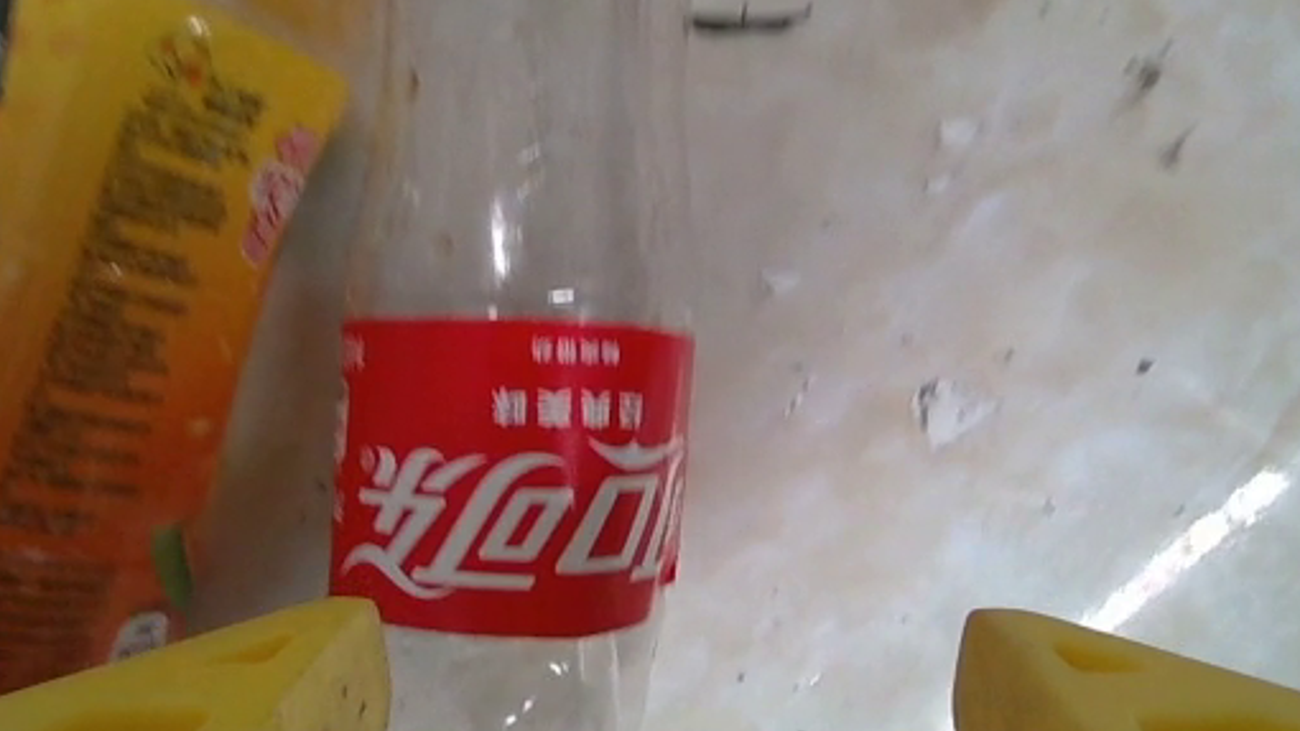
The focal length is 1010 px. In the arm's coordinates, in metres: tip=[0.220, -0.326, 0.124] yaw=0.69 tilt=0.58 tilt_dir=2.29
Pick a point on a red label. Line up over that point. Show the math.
Red label: pixel (513, 472)
Going straight down, the gripper lands at: (678, 559)
Gap right in the image: about -0.023 m
Gap up in the image: about 0.014 m
Image right, in the arm's axes = (cos(yaw), sin(yaw)) = (cos(0.69), sin(0.69)) = (0.771, 0.637)
Image up, in the arm's axes = (-sin(yaw), cos(yaw)) = (-0.637, 0.771)
Move = gap right * image right + gap up * image up = -0.023 * (0.771, 0.637) + 0.014 * (-0.637, 0.771) = (-0.027, -0.004) m
New position = tip + move = (0.220, -0.326) + (-0.027, -0.004) = (0.193, -0.330) m
Distance to move = sqrt((-0.027)^2 + (-0.004)^2) = 0.027 m
Lined up before moving (within 0.02 m)? 0.027 >= 0.02, so no
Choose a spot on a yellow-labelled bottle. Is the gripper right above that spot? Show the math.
Yellow-labelled bottle: pixel (95, 306)
Going straight down, the gripper lands at: (678, 559)
Gap right in the image: about -0.092 m
Gap up in the image: about 0.040 m
Image right, in the arm's axes = (cos(yaw), sin(yaw)) = (cos(0.69), sin(0.69)) = (0.771, 0.637)
Image up, in the arm's axes = (-sin(yaw), cos(yaw)) = (-0.637, 0.771)
Move = gap right * image right + gap up * image up = -0.092 * (0.771, 0.637) + 0.040 * (-0.637, 0.771) = (-0.096, -0.028) m
New position = tip + move = (0.220, -0.326) + (-0.096, -0.028) = (0.124, -0.354) m
Distance to move = sqrt((-0.096)^2 + (-0.028)^2) = 0.100 m
Lined up (within 0.02 m)? 0.100 >= 0.02, so no
